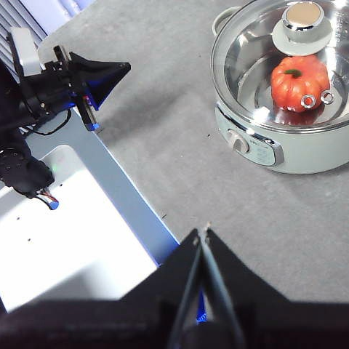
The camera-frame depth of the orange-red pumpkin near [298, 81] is 426 millimetres.
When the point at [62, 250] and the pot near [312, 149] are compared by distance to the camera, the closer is the pot near [312, 149].
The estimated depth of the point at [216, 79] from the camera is 443 millimetres.
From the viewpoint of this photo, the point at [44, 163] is 602 millimetres away.
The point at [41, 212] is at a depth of 592 millimetres.
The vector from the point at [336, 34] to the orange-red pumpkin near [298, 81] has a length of 104 millimetres.
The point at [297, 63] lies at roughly 431 millimetres from the camera.
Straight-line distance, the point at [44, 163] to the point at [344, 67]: 519 millimetres.
